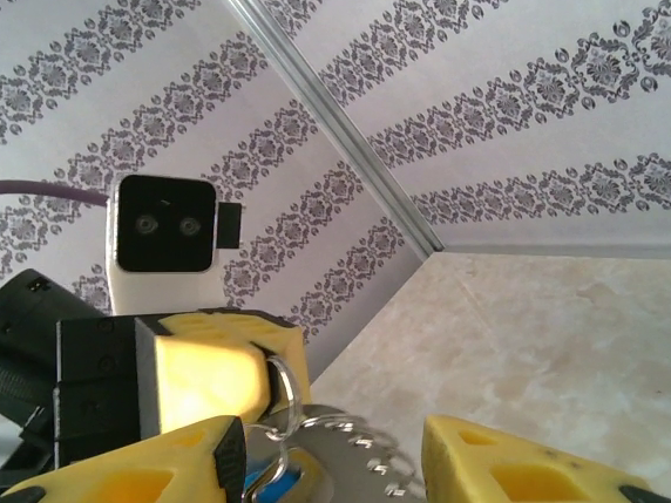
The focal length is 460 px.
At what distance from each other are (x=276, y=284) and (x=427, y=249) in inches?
11.92

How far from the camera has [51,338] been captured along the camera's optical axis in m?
0.227

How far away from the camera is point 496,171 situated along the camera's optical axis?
25.13 inches

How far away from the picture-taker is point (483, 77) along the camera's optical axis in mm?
542

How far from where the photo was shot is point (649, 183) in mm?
479

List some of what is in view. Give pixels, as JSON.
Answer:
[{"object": "hanging chain", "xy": [296, 402]}, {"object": "keys", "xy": [296, 494]}]

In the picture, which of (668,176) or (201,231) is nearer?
(201,231)

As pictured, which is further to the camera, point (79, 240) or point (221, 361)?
point (79, 240)

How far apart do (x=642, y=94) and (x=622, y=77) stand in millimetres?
23

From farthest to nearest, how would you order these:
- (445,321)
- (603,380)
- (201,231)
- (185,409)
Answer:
(445,321), (603,380), (201,231), (185,409)

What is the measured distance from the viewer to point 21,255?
2.125ft

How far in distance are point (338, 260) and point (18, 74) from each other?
0.562 m

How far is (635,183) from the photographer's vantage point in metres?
0.491

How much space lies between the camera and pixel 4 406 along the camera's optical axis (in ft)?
0.762

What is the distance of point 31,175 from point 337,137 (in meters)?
0.483

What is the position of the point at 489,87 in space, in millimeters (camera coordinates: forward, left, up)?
(546, -181, 192)

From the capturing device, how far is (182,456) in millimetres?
72

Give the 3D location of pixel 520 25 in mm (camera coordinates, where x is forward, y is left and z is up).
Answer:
(464, -184, 225)
